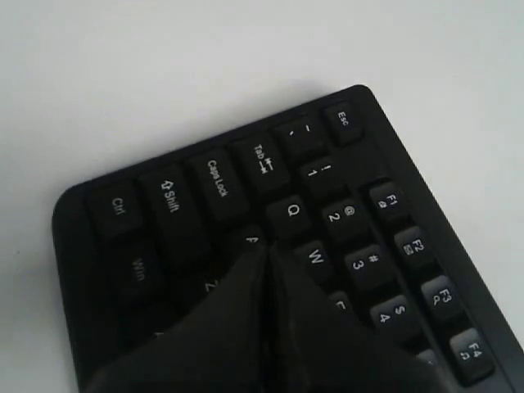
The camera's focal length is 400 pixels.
The arm brings its fingertips to the keyboard seen at (319, 176) by translating the gripper 2.1 centimeters right, 2.0 centimeters up and 4.6 centimeters forward.
